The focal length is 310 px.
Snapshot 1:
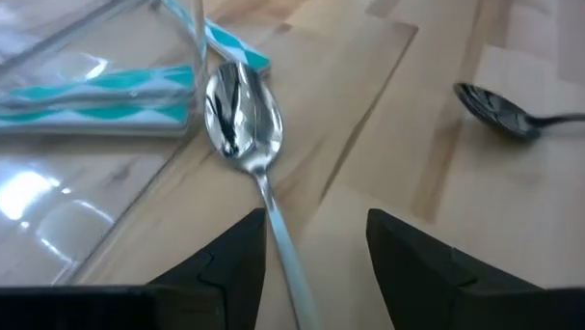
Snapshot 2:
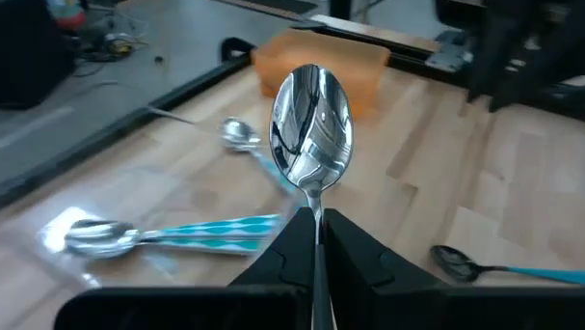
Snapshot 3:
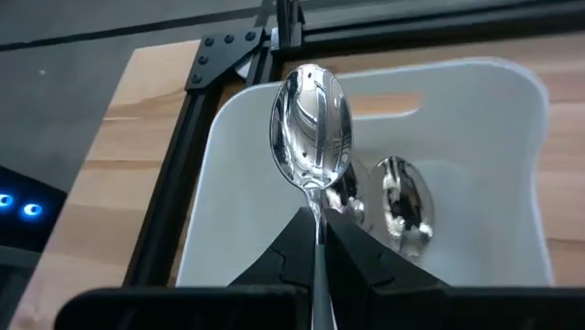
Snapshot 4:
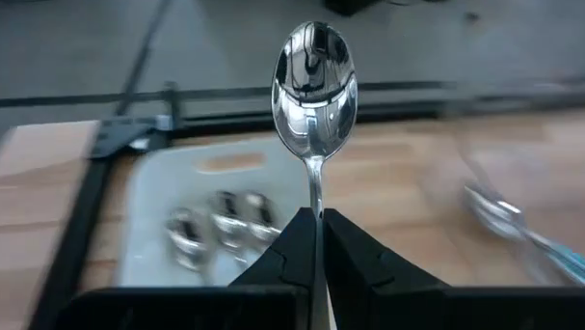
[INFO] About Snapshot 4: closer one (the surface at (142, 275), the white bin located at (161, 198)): the surface at (142, 275)
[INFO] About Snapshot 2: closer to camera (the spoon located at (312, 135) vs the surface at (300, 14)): the spoon located at (312, 135)
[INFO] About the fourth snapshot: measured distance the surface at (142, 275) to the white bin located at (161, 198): 6.4 centimeters
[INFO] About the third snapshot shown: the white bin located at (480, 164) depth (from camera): 18.0 centimeters
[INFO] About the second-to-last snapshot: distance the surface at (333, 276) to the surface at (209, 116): 20.7 centimeters
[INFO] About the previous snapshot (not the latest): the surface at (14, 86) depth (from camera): 219.4 centimeters
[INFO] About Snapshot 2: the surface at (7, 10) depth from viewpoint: 178.5 centimeters
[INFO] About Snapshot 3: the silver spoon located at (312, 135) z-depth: 11.9 centimeters
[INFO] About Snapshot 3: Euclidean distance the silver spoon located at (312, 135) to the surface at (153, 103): 23.7 centimeters
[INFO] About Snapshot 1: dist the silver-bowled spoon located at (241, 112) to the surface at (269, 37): 9.4 centimeters
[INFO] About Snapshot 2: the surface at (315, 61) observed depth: 54.9 centimeters
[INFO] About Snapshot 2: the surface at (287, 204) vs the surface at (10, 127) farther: the surface at (10, 127)
